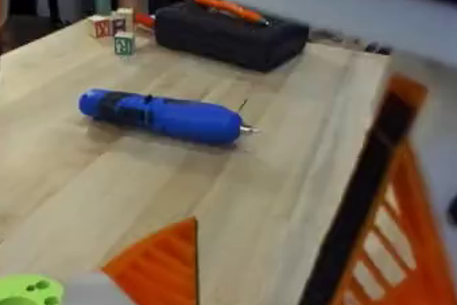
- which is deeper the black case located at x=228, y=31 or the blue screwdriver located at x=161, y=116
Reply in plain English.
- The black case is deeper.
- Estimate the physical length of the black case located at x=228, y=31 from the picture. Report lengths in centimeters. Reply in plain English.
- Around 25.9 centimeters, longest side.
- Hey, how wide's the black case located at x=228, y=31 (centimeters)? Reply in plain English.
- Around 7.3 centimeters, I'd say.
